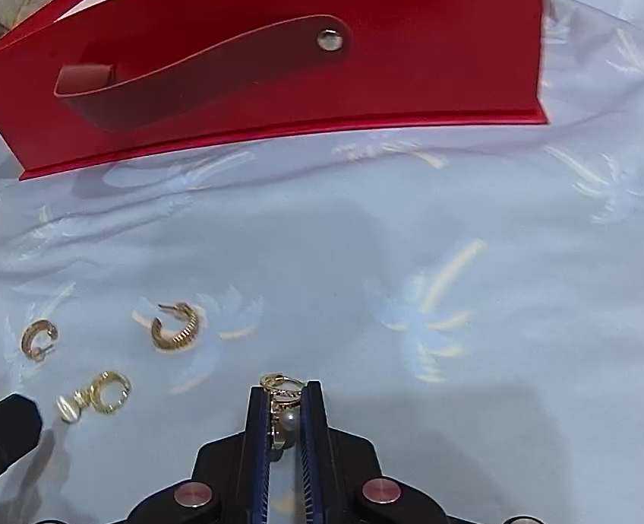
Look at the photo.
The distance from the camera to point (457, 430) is twelve centimetres.
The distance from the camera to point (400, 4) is seventeen centimetres.
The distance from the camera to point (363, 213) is eighteen centimetres.
